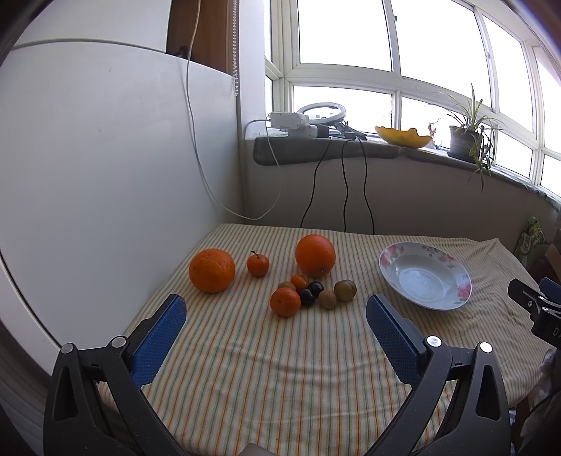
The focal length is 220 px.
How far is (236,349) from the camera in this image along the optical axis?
0.223 metres

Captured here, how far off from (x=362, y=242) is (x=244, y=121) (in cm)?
48.3

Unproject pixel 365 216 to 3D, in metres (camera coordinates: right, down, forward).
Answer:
(0.269, -0.050, 0.613)

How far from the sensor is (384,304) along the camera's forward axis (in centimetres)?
8.8

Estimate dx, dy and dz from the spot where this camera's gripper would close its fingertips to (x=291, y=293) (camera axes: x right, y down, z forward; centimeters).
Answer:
(1.9, 4.2, 13.9)

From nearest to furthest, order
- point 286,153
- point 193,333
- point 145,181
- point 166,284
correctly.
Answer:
point 193,333, point 145,181, point 166,284, point 286,153

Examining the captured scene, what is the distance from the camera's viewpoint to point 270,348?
0.227 meters

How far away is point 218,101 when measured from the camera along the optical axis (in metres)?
0.444

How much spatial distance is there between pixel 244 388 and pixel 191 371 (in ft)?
0.203

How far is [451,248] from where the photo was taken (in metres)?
0.387

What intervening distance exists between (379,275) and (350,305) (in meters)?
0.093

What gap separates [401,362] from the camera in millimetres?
63

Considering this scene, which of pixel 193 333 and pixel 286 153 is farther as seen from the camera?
pixel 286 153

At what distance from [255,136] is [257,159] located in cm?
8.2

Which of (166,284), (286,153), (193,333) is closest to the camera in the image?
(193,333)

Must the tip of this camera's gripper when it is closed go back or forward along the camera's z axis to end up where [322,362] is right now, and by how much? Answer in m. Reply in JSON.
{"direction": "forward", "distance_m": 0.075}

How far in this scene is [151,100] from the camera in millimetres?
246

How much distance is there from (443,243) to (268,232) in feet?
1.393

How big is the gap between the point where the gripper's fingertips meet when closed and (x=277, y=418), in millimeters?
142

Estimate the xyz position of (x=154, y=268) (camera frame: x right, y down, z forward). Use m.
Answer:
(-0.202, 0.058, 0.313)

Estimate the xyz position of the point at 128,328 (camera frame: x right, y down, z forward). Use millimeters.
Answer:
(-218, 140, 240)

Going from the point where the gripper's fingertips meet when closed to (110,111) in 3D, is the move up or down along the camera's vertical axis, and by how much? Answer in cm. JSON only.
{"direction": "up", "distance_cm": 19.0}

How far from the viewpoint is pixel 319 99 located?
3.751 feet

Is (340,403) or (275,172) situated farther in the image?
(275,172)

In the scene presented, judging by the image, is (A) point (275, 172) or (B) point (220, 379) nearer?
(B) point (220, 379)

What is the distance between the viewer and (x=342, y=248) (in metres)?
0.414

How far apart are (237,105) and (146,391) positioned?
0.675 meters
